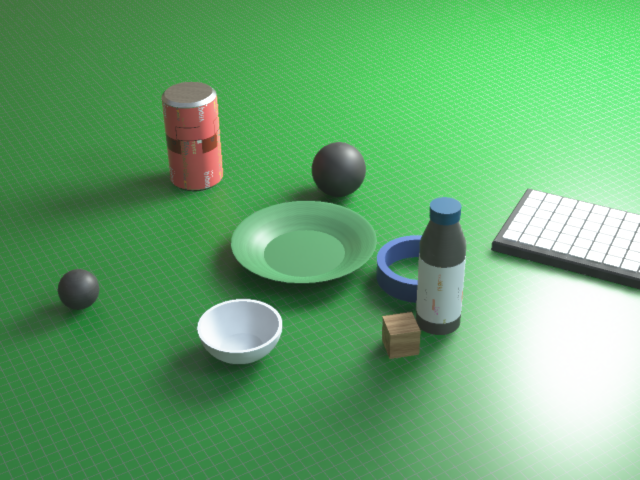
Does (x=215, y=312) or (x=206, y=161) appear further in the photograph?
(x=206, y=161)

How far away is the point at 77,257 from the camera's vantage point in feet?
3.804

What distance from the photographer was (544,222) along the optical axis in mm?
1175

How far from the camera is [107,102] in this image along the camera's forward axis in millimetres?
1482

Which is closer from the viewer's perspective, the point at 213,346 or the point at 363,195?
the point at 213,346

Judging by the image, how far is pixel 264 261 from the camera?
1140 mm

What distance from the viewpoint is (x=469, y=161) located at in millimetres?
1327

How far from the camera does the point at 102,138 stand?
1392 millimetres

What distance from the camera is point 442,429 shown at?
92.7 centimetres

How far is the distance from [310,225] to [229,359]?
0.264m

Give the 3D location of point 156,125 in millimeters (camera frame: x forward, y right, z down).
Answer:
(1421, -227, -159)

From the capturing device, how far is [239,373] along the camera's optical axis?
99.3 centimetres

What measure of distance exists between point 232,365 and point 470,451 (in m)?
0.249

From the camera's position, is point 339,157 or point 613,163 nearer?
point 339,157

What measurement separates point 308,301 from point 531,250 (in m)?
0.257

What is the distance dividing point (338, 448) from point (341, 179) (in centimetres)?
40.2

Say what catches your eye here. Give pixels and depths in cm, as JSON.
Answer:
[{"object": "cube", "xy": [400, 335], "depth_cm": 99.4}, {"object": "plate", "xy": [303, 241], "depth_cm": 117.3}]

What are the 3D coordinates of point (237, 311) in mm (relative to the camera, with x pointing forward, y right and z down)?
(1040, -84, 73)
